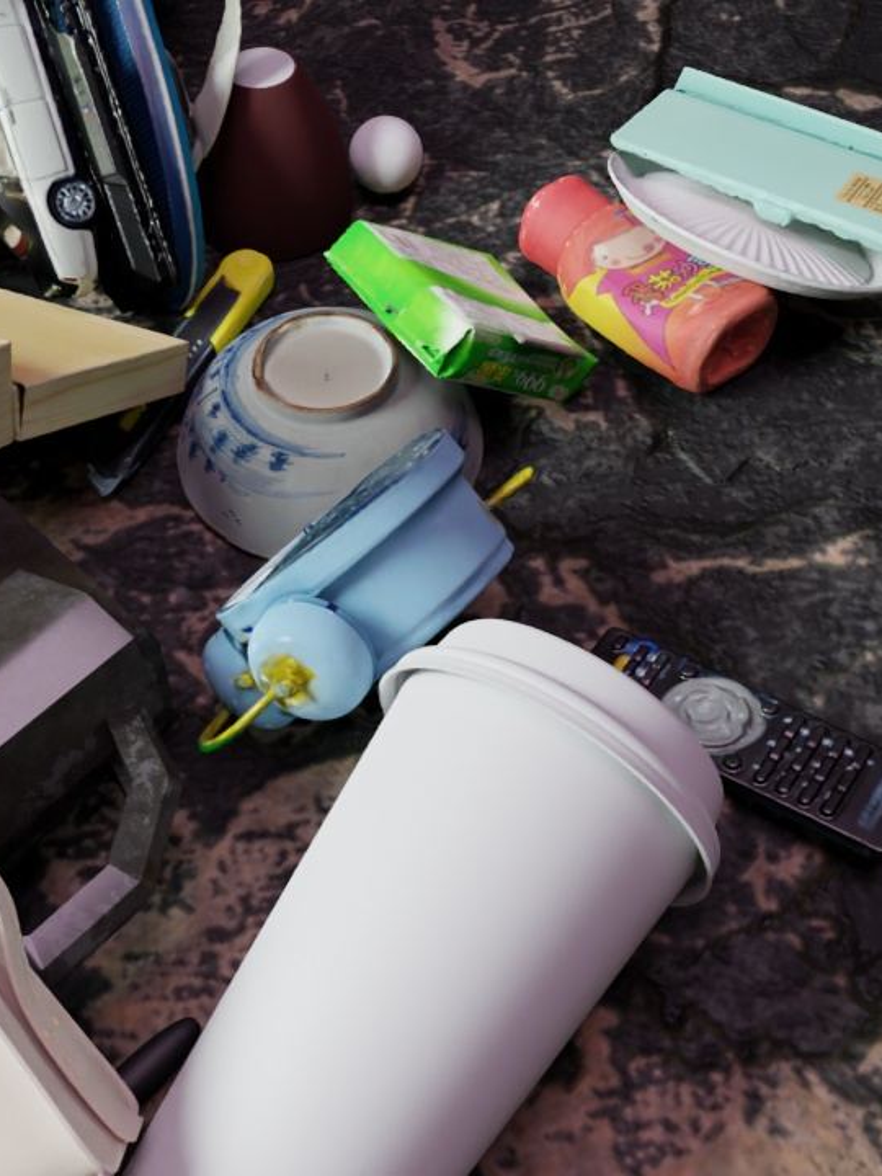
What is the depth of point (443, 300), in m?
0.687
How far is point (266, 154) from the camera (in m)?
0.750
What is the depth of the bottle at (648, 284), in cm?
73.8
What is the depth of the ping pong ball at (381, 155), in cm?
81.3
